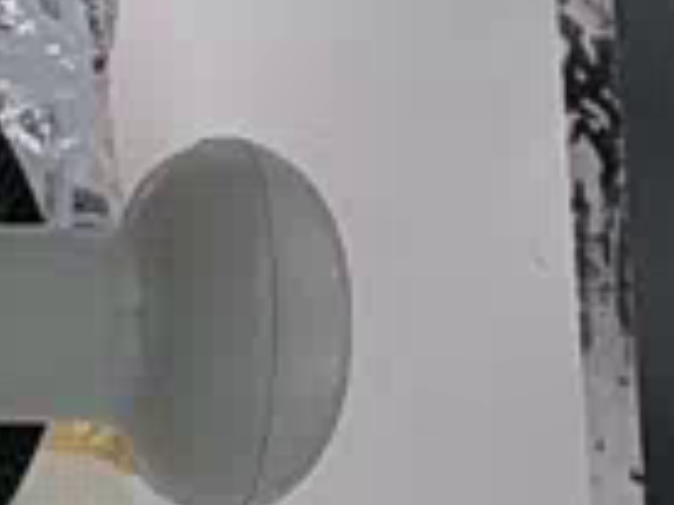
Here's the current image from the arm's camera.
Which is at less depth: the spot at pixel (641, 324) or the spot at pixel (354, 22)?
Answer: the spot at pixel (354, 22)
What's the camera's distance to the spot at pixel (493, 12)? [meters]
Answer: 0.54 m
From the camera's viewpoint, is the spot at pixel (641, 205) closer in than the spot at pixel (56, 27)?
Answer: nope
